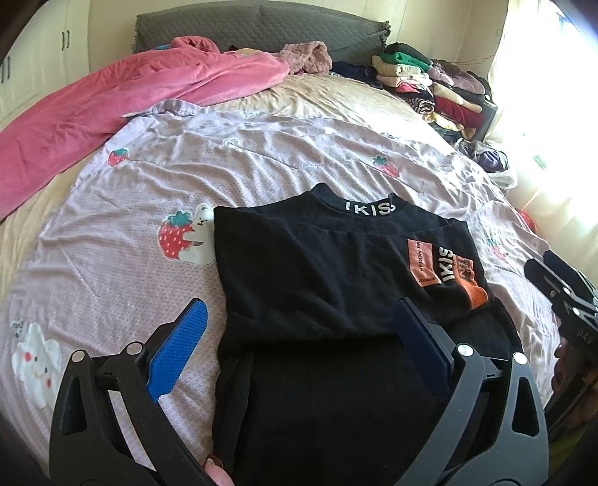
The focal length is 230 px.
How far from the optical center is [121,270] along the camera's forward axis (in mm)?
207

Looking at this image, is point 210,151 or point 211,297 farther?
point 210,151

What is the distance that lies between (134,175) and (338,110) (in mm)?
672

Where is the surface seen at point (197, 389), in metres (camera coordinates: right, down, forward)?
(-0.082, 0.123, 0.145)

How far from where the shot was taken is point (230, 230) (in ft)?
0.788

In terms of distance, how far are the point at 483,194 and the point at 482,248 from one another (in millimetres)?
250

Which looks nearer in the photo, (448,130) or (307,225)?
(307,225)

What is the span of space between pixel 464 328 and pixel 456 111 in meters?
1.775

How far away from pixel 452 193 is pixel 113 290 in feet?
2.006

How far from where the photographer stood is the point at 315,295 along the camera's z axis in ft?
0.686

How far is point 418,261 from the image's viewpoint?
267 mm

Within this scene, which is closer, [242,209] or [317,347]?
[317,347]

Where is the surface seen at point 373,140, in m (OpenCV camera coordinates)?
(0.185, -0.243, 0.514)

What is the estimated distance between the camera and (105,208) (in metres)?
0.258

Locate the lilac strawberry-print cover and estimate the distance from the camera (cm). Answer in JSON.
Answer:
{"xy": [262, 157], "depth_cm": 37.1}

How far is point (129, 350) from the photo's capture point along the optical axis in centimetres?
6.0

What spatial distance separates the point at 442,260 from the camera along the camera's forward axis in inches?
10.56

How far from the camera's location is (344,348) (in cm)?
19.1
